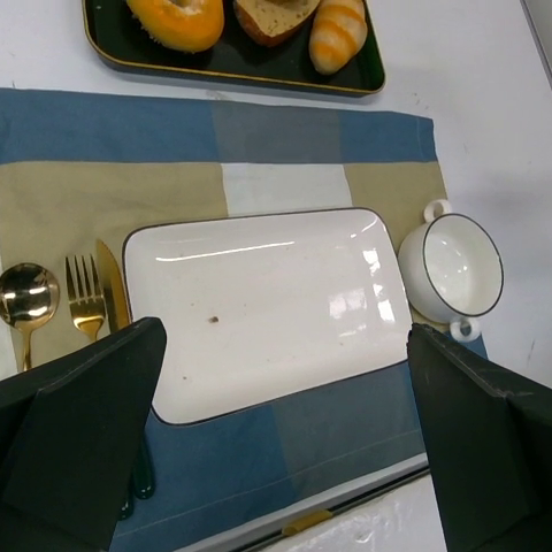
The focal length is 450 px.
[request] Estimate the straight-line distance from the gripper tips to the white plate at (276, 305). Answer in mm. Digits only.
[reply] 247
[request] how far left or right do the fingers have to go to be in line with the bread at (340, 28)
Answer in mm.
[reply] 45 to the right
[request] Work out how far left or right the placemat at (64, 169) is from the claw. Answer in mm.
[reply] 180 to the left
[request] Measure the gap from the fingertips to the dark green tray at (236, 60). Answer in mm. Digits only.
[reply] 388
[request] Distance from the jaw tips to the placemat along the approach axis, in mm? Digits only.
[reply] 204
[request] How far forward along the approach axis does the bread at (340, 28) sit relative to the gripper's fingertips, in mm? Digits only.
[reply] 435
